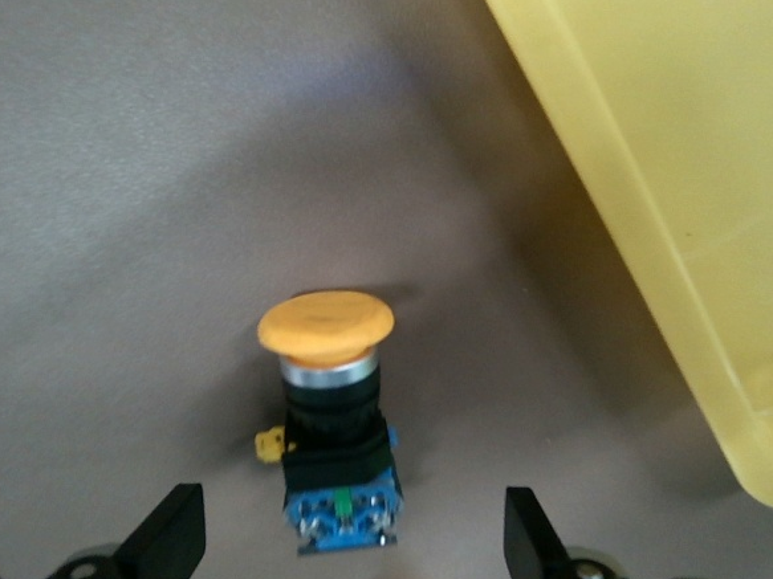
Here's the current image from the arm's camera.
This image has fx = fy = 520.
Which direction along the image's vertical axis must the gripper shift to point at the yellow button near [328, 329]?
up
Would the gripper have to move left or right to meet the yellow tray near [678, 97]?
right
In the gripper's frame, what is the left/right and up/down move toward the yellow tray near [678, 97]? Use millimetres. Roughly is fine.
99 to the right / 126 up
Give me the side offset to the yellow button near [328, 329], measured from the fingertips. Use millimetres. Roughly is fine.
8 to the left
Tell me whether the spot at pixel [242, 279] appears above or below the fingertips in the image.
above
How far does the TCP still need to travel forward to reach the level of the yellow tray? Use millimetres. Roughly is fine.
7
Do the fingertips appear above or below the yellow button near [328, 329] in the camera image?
below
